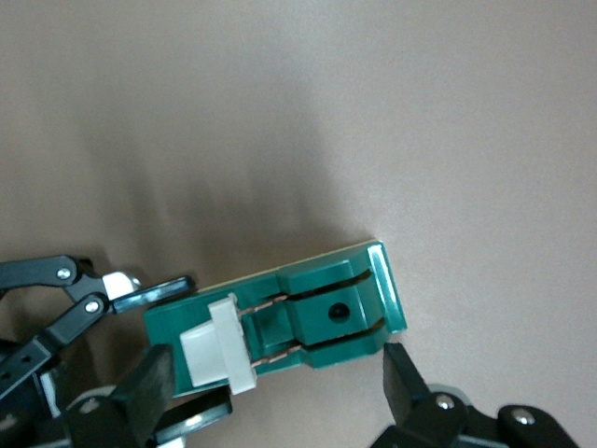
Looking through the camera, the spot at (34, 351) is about fifteen centimetres away.
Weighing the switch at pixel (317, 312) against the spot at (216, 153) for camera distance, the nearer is the switch at pixel (317, 312).
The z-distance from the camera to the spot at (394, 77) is nineteen centimetres.
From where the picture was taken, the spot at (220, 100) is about twenty centimetres away.
